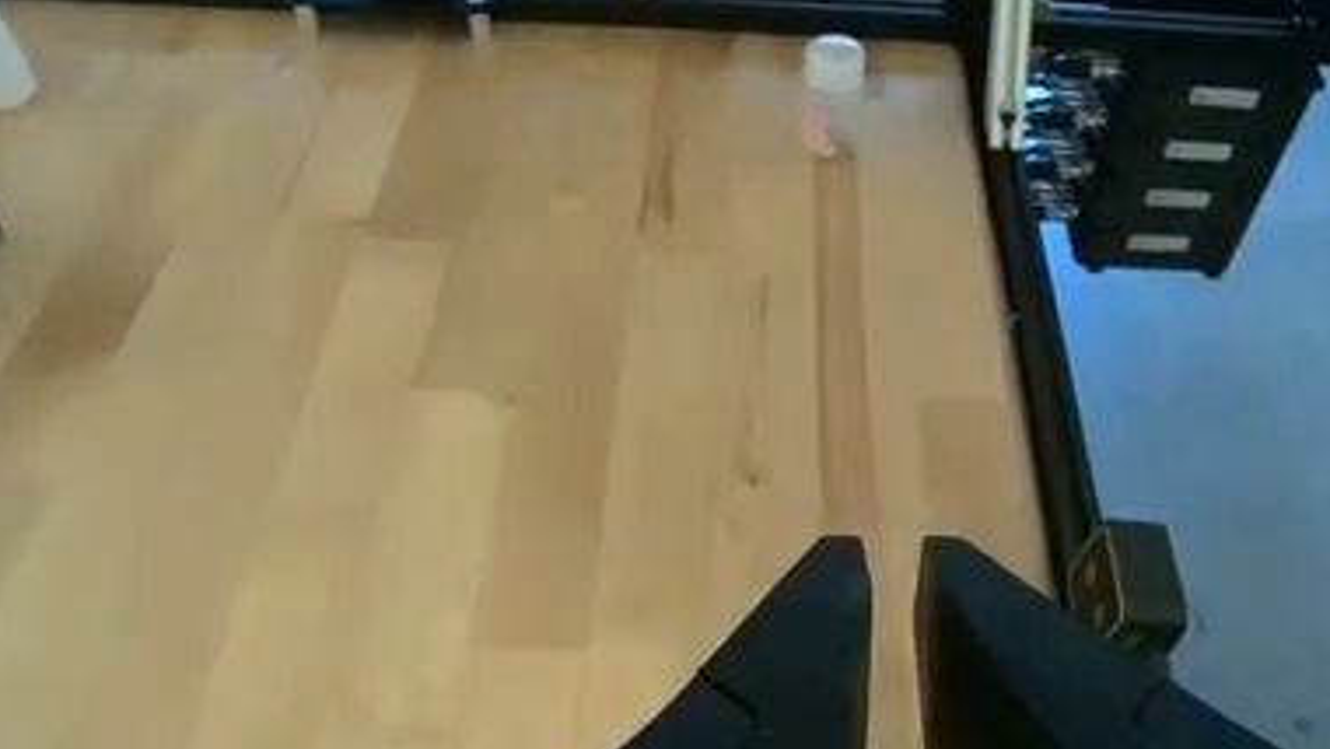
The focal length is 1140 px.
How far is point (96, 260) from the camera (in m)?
0.566
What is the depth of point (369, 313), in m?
0.556
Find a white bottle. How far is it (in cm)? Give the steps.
Pixel: (831, 54)
Opposite edges: (830, 156), (837, 37)
Apparent span = sqrt((837 - 830)^2 + (156 - 37)^2) = 119 px
Actual span: about 6.7 cm
Distance = focal length * actual span / apparent span = 1140 * 6.7 / 119 = 64.2 cm
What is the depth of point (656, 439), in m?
0.518
